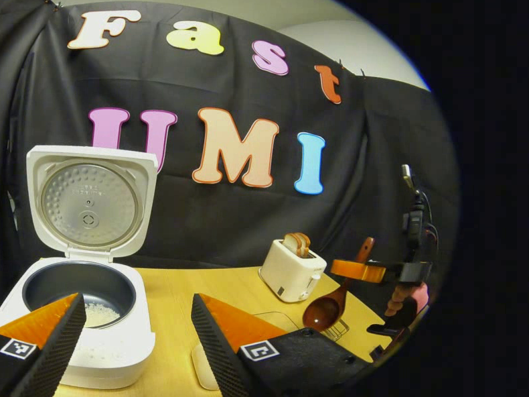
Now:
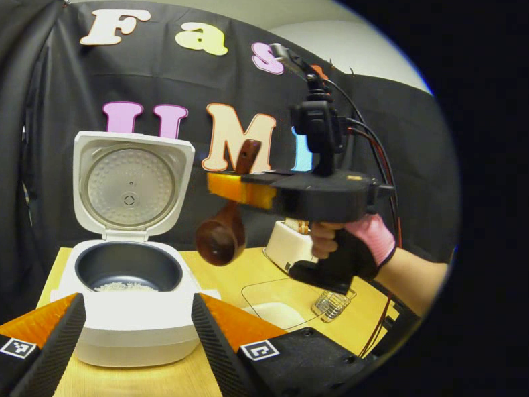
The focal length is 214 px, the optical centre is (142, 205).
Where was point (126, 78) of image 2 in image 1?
[113, 83]
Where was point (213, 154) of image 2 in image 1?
[205, 164]
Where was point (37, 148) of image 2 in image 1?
[20, 157]
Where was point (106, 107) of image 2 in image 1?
[91, 114]
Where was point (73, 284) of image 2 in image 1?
[19, 304]
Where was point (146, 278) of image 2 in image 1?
[107, 299]
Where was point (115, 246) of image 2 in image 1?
[71, 266]
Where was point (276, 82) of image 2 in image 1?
[279, 84]
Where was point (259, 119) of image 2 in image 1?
[259, 124]
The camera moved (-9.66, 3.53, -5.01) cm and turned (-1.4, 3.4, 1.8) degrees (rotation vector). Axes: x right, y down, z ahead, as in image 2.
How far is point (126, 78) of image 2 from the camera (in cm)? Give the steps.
Match in image 1: (113, 83)
Lens distortion: too large to triangulate
Depth by eye ≈ 66.0 cm
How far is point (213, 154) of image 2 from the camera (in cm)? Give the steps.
Match in image 1: (205, 164)
Lens distortion: too large to triangulate
Depth by eye ≈ 74.4 cm
